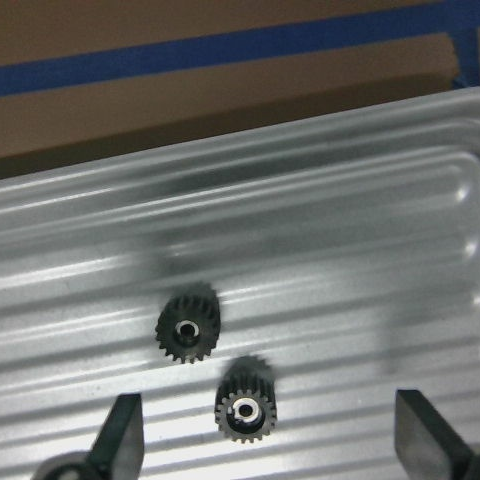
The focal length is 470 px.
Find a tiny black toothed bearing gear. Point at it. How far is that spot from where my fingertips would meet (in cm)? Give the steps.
Where the fingertips would meet: at (266, 407), depth ~ 16.0 cm
Tiny black toothed bearing gear: at (188, 325), depth ~ 15.9 cm
Ahead = object depth - fingertip depth = 15.9 - 16.0 = -0.1 cm
Right of the fingertips ~ -2.7 cm
Down from the fingertips ~ -2.8 cm
Total distance = sqrt(ahead**2 + right**2 + down**2) = sqrt((-0.1)**2 + (-2.7)**2 + (-2.8)**2) = 3.9 cm
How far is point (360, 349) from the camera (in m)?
0.165
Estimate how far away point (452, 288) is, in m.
0.162
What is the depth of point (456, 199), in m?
0.158
